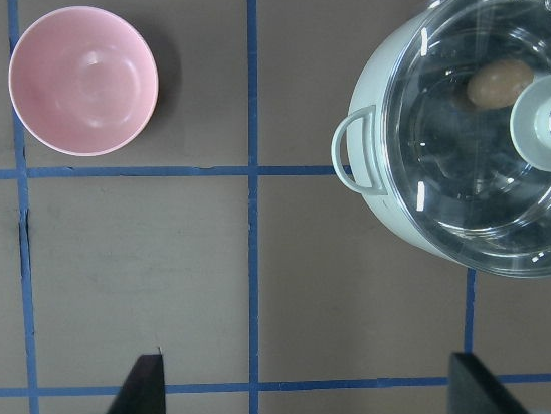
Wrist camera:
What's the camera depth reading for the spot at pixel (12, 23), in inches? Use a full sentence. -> The spot at pixel (12, 23) is at a depth of 18.1 in.
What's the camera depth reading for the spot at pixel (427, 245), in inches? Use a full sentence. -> The depth at the spot at pixel (427, 245) is 15.1 in.
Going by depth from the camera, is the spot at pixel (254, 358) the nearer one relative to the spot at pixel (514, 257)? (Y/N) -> N
